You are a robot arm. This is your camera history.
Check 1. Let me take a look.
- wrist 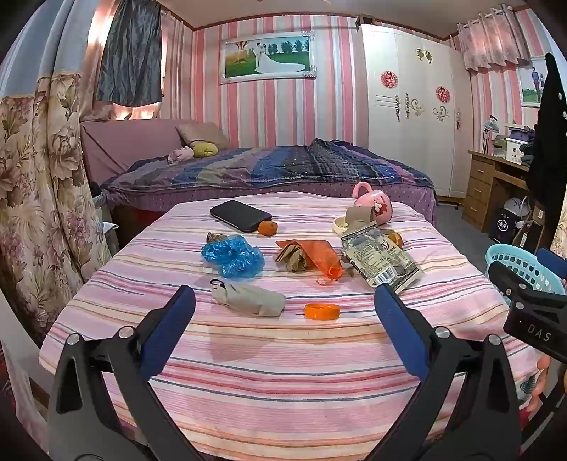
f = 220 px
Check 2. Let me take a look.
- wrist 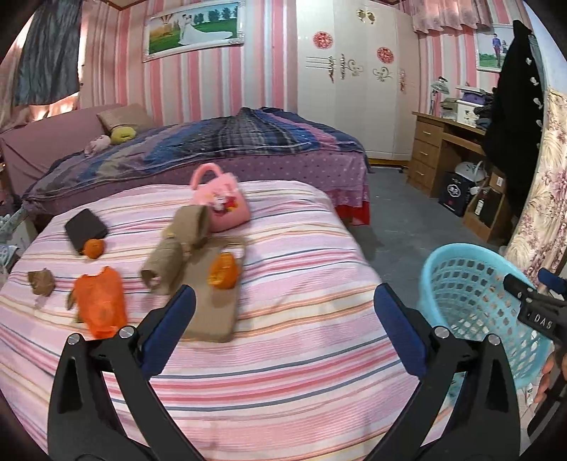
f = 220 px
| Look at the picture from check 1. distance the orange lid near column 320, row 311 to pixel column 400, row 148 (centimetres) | 249.3 |
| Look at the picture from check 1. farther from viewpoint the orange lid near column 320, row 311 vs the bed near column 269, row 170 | bed |
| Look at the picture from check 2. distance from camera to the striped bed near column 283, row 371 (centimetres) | 14.5 |
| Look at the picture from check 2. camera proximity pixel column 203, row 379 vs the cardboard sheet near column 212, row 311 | pixel column 203, row 379 |
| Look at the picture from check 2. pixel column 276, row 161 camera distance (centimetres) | 84.8 |
